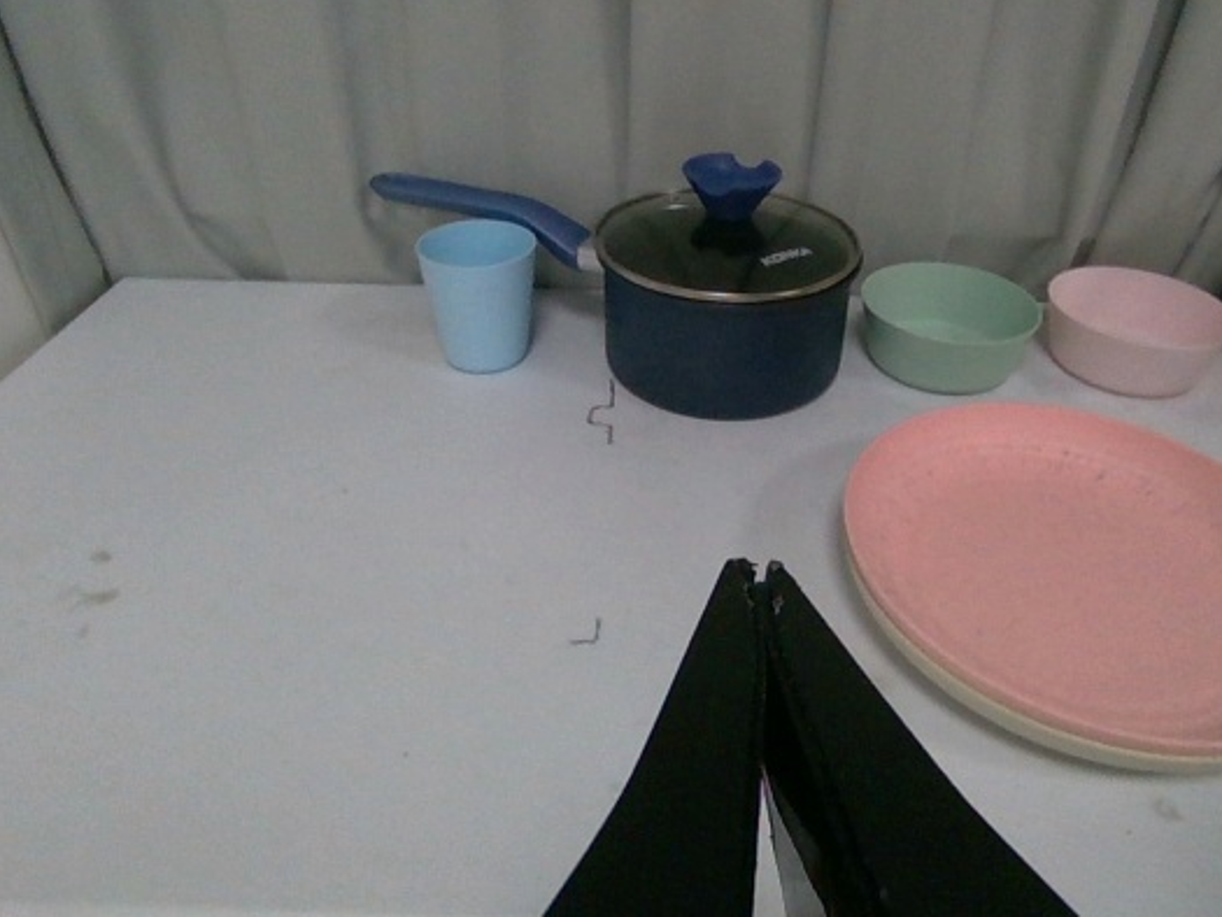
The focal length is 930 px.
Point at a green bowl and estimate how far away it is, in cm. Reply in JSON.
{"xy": [927, 313], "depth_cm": 67.8}
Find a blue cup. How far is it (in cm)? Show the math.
Position in the image: (473, 259)
Edge pixels: (474, 219), (474, 371)
Apparent size = 371 - 219 = 152 px
Actual size ≈ 10.3 cm
Distance = focal length × actual size / apparent size = 930 × 10.3 / 152 = 63.0 cm
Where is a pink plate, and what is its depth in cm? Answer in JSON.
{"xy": [1074, 569], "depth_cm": 46.1}
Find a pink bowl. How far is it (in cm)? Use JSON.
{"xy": [1134, 357], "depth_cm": 59.8}
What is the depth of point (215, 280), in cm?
73.1
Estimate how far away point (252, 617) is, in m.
0.437
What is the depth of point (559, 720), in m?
0.387
